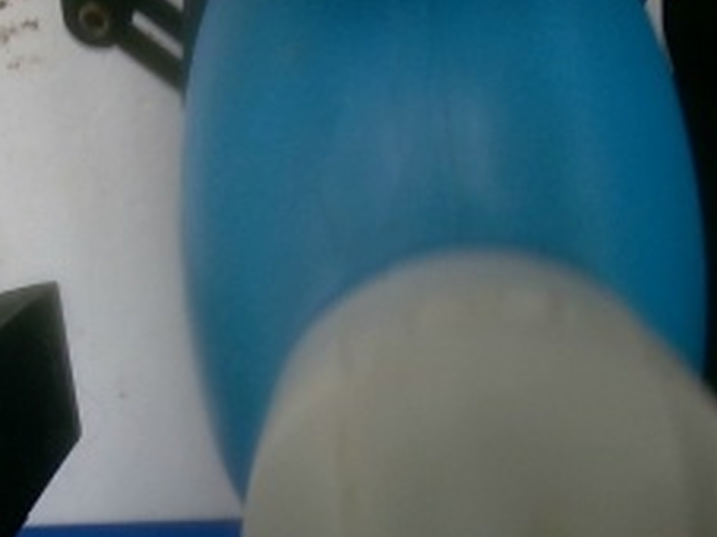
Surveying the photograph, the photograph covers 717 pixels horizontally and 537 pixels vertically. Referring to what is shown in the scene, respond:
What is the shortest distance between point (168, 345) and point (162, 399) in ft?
0.08

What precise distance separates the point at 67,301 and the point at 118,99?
0.279ft

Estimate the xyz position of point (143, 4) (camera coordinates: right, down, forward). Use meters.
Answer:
(-0.037, -0.045, 0.116)

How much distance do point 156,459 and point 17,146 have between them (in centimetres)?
14.2

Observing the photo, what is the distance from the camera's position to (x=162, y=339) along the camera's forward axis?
0.28 m

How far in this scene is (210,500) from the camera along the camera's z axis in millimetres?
300

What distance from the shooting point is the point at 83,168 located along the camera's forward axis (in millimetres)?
263

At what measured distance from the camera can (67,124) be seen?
0.26 meters

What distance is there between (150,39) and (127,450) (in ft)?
0.72

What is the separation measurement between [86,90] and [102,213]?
0.05 meters

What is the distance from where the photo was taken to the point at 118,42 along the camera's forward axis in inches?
4.61

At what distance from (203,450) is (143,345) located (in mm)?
53

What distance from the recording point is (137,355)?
283mm

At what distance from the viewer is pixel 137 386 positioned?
28.6cm

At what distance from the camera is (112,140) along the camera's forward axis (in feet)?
0.85

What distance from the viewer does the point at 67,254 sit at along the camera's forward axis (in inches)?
10.70

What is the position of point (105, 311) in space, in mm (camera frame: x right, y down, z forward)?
(-104, 18, 278)

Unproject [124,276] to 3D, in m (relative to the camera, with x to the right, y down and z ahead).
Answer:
(-0.094, 0.003, 0.274)
